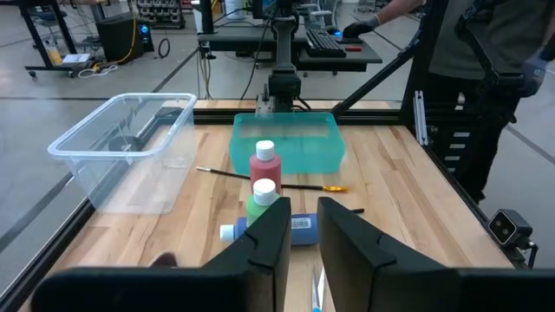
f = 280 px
Increasing the gripper's distance from the pink bottle @ 264,159 requires a lateral move to the right.
Best lateral move for the gripper to line up with the green bottle @ 264,195: left.
